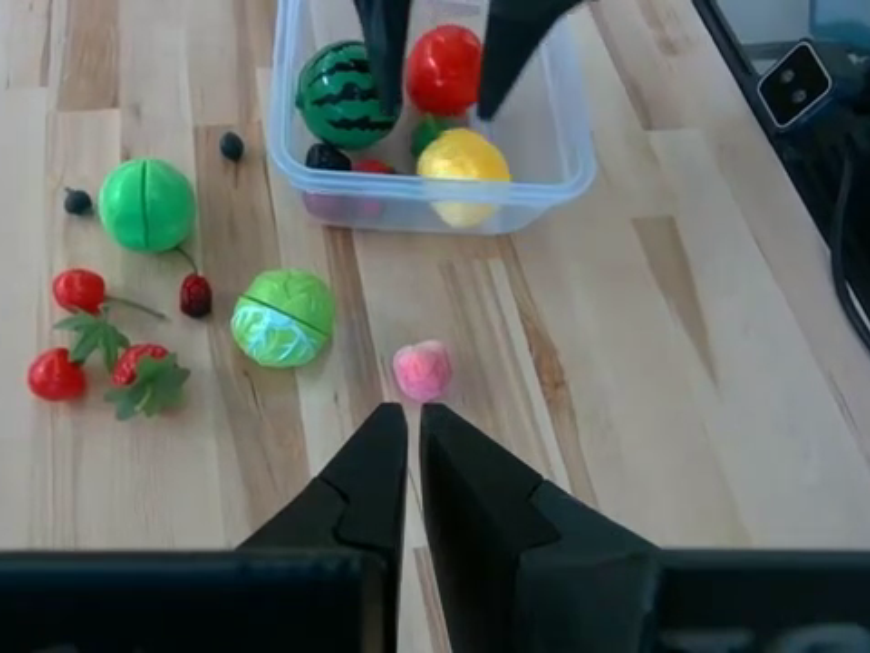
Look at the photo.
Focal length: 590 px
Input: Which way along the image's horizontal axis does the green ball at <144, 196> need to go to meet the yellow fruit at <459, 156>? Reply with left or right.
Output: right
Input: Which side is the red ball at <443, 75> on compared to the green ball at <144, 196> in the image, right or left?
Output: right
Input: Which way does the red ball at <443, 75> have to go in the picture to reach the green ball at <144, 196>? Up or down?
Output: down
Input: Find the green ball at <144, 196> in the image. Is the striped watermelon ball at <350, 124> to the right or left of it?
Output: right
